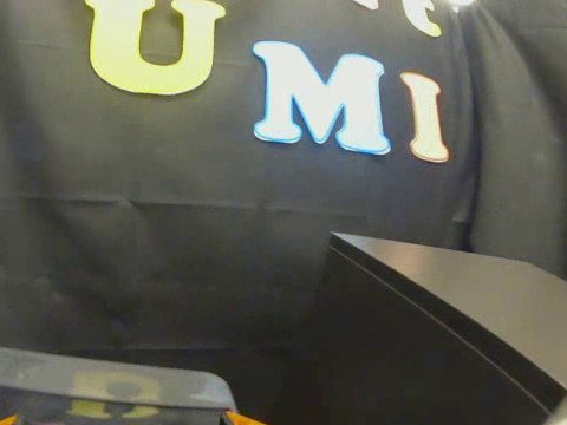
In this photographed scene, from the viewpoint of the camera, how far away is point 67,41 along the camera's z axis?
26.86 inches

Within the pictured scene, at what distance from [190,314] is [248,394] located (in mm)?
328

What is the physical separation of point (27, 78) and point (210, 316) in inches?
29.55

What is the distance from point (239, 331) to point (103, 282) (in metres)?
0.363

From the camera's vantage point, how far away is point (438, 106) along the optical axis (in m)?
1.124

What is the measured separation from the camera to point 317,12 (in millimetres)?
954

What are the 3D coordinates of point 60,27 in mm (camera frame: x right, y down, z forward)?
(-430, -497, 667)

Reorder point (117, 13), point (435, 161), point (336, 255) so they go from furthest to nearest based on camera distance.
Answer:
1. point (435, 161)
2. point (117, 13)
3. point (336, 255)

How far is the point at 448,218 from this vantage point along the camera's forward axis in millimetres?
1150

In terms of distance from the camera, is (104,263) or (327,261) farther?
(104,263)

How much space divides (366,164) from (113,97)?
0.642 m

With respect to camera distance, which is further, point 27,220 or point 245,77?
point 245,77

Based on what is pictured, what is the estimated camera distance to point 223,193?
0.878 meters

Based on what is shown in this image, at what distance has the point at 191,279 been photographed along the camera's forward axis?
2.811 ft

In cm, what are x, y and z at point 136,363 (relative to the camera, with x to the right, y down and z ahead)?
(-33.2, 41.4, 80.7)

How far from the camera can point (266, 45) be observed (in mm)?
904

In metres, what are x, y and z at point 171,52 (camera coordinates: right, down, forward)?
(-0.221, -0.435, 0.811)

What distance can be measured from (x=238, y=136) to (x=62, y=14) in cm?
52.2

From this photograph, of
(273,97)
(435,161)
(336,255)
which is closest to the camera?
(336,255)

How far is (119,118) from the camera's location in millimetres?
766

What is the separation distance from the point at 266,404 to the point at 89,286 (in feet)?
2.041

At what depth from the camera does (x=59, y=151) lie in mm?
692

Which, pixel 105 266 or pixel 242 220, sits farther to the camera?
pixel 242 220
